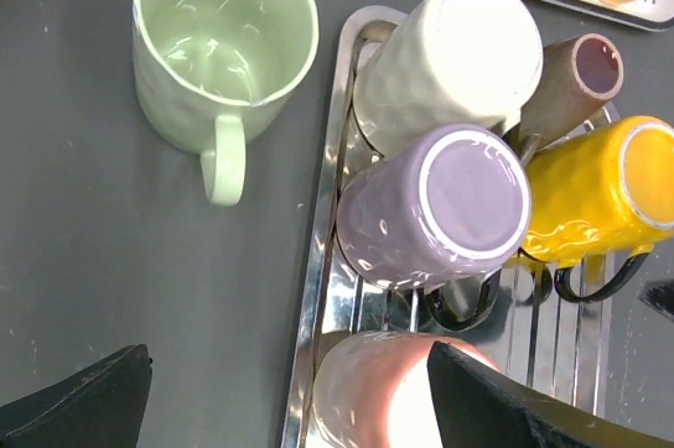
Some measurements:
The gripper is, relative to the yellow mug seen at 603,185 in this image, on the left.
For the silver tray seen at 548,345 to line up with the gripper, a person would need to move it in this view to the left.
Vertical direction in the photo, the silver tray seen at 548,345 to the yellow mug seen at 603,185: up.
